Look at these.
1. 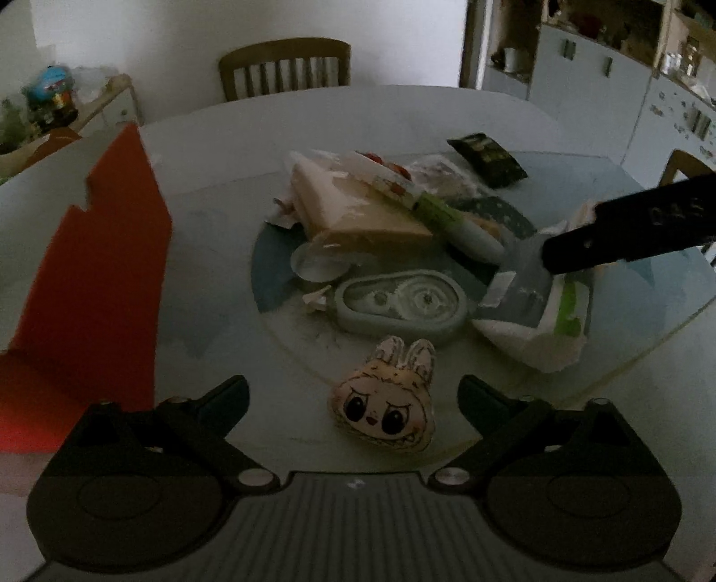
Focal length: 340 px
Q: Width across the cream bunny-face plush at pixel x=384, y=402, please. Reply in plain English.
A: Looks like 44 millimeters.
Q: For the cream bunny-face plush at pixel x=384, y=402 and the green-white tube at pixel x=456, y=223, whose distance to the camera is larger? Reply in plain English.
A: The green-white tube lies farther out.
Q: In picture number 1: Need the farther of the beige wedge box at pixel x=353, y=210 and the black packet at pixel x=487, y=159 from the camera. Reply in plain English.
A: The black packet is farther.
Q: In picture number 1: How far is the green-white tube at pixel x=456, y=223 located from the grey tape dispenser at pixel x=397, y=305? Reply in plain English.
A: Somewhere around 79 millimeters.
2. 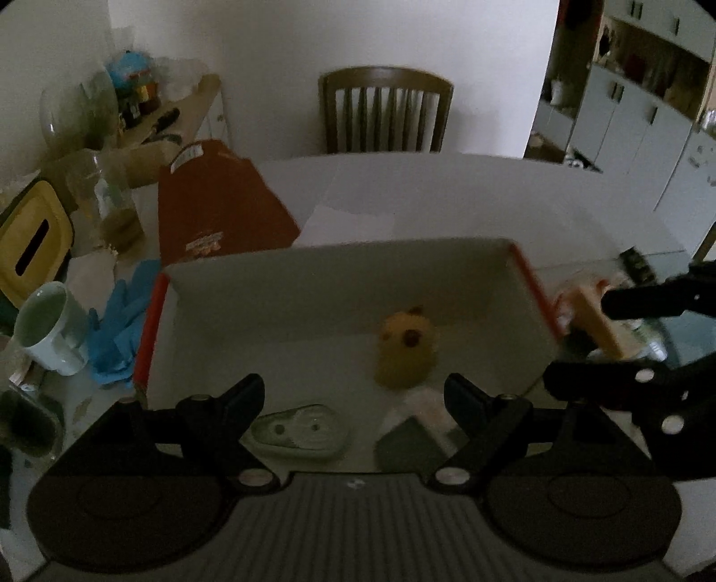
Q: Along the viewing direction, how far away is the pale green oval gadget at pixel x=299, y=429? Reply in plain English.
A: Maybe 243 millimeters.
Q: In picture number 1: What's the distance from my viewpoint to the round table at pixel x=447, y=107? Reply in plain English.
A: It's about 465 millimeters away.
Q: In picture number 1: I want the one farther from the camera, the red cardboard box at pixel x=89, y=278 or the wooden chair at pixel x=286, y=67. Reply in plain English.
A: The wooden chair is deeper.
